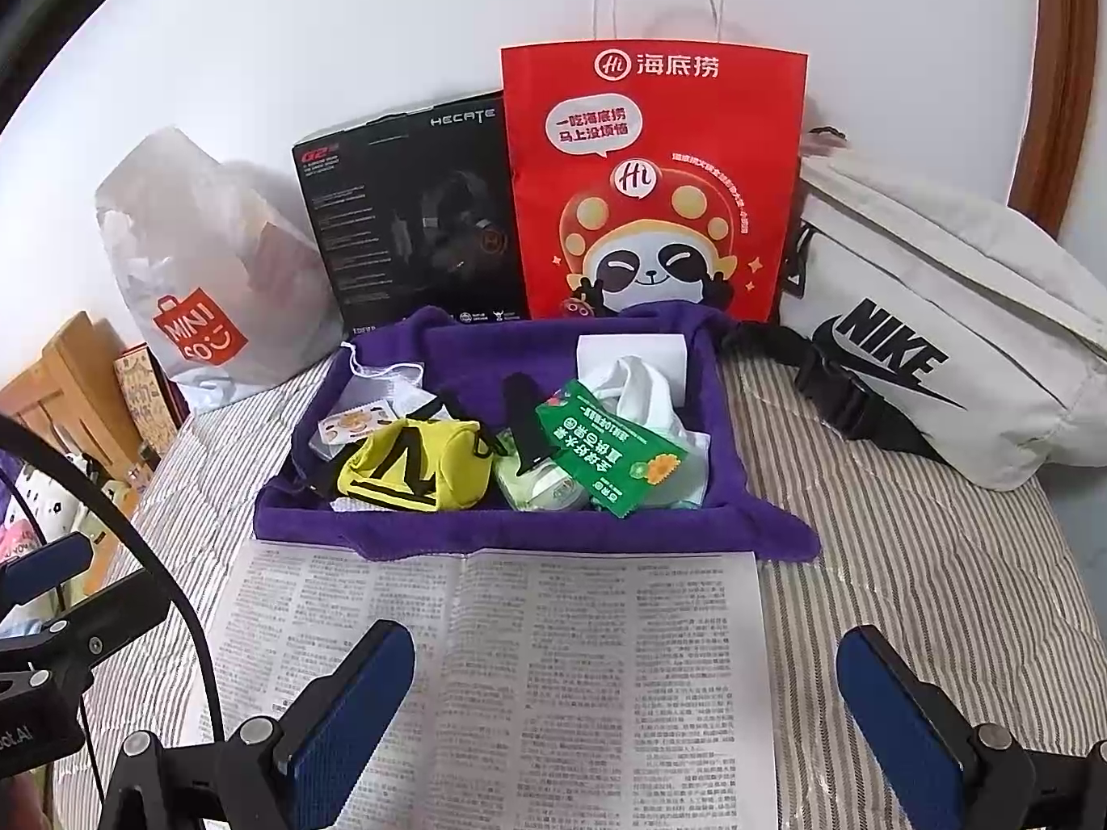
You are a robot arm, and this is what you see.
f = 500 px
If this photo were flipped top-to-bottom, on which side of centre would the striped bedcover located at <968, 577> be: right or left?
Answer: Right.
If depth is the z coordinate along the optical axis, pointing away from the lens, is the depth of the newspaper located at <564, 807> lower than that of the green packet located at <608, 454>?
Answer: Yes.
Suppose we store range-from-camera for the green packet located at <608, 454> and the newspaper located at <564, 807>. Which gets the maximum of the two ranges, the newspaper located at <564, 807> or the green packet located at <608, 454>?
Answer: The green packet.
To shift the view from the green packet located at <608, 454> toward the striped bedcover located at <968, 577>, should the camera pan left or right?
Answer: Right.
